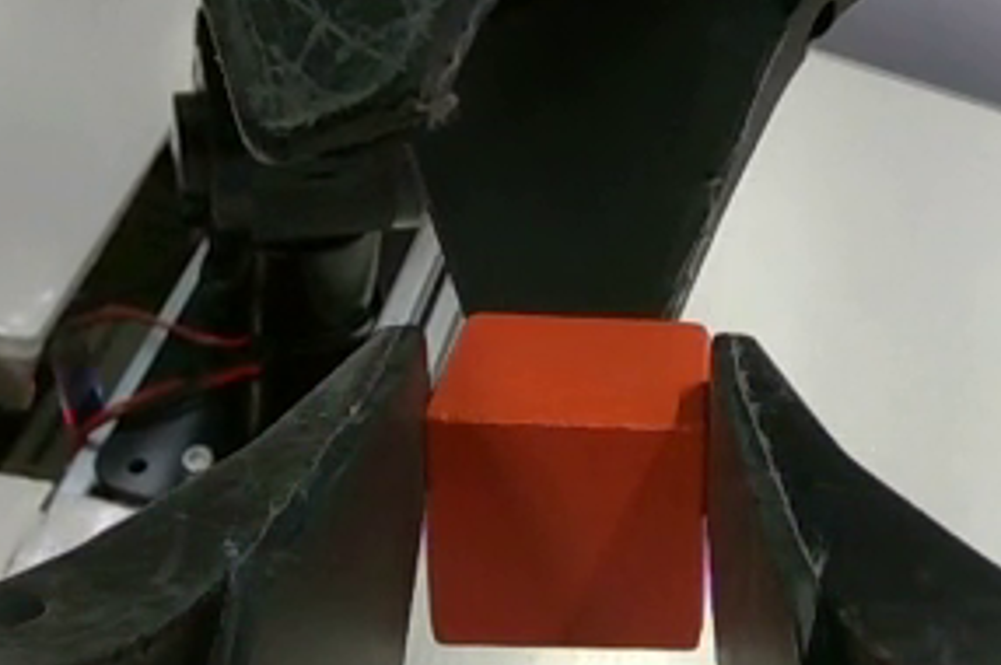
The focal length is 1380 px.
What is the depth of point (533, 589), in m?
0.149
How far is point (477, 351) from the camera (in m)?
0.153
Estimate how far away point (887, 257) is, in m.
0.614
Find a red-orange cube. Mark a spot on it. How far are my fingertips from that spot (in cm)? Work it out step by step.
Where the fingertips would meet: pixel (564, 366), depth ≈ 14.9 cm
Red-orange cube: pixel (568, 418), depth ≈ 14.2 cm
Ahead = object depth - fingertip depth = 14.2 - 14.9 = -0.7 cm
Right of the fingertips ≈ 0.1 cm
Down from the fingertips ≈ 0.5 cm
Distance = sqrt(ahead^2 + right^2 + down^2) = sqrt((-0.7)^2 + 0.1^2 + 0.5^2) = 0.9 cm
